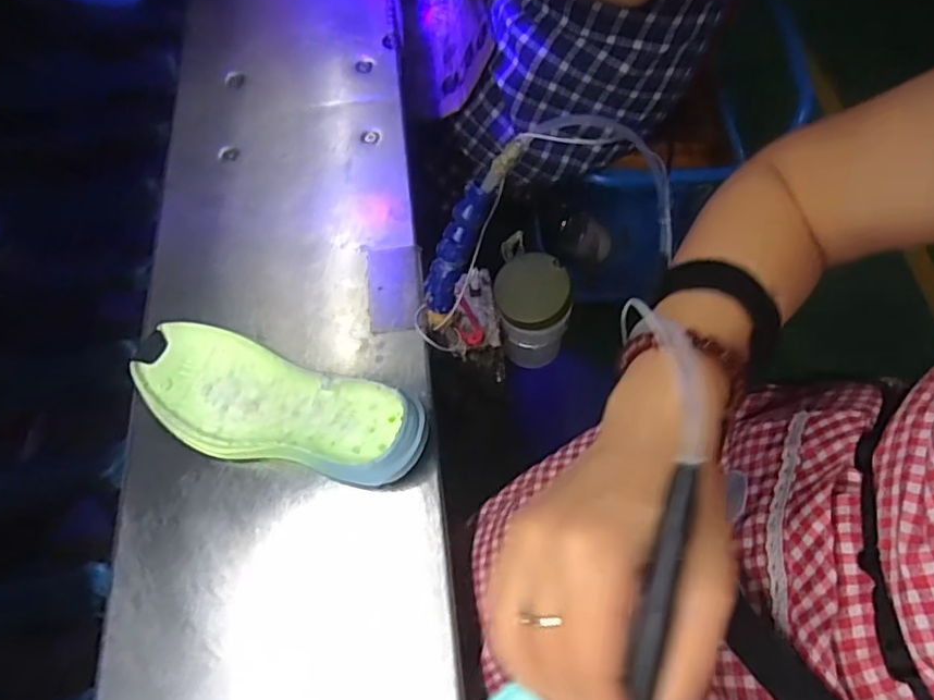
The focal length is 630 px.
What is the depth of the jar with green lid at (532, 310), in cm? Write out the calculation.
Opposite edges: (532, 252), (532, 369)
Actual size ≈ 11.6 cm
Apparent size = 369 − 252 = 117 px
Distance = focal length × actual size ÷ apparent size = 630 × 11.6 ÷ 117 = 62.5 cm
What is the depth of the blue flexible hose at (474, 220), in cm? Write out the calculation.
Opposite edges: (519, 136), (436, 314)
Actual size ≈ 15.3 cm
Apparent size = √((519 − 436)² + (314 − 136)²) = 196 px
Distance = focal length × actual size ÷ apparent size = 630 × 15.3 ÷ 196 = 49.2 cm
